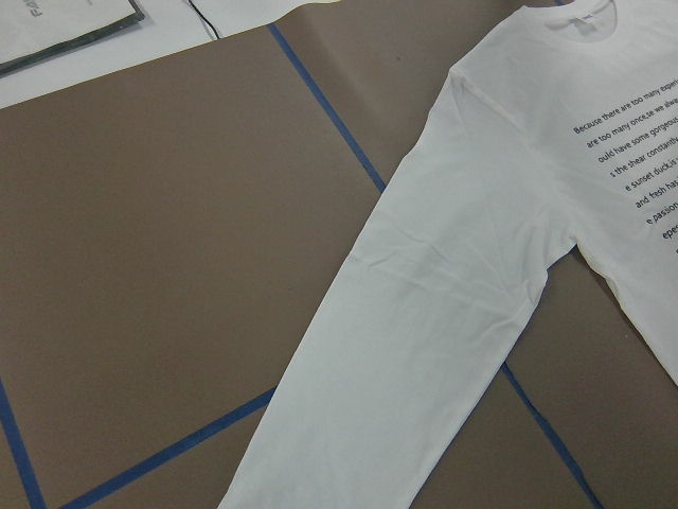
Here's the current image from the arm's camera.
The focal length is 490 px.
The range from the camera to the surface at <618, 309> is 0.51 metres.
Measured from the camera, the closer of the surface at <485, 33> and the surface at <287, 328> is the surface at <287, 328>.
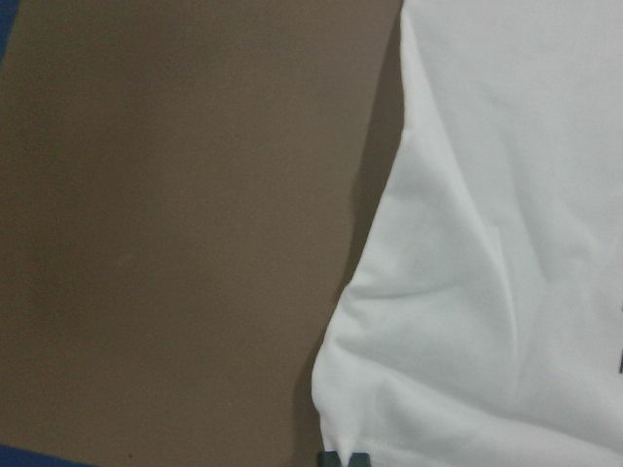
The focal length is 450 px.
The range from the camera to the surface at <509, 141> is 0.17 metres.
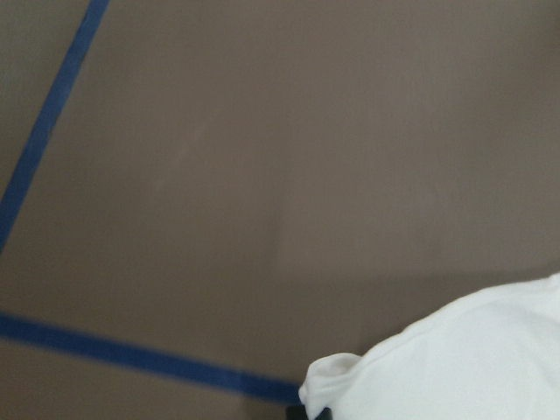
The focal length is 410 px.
The range from the camera to the surface at <244, 269> is 0.21 metres.
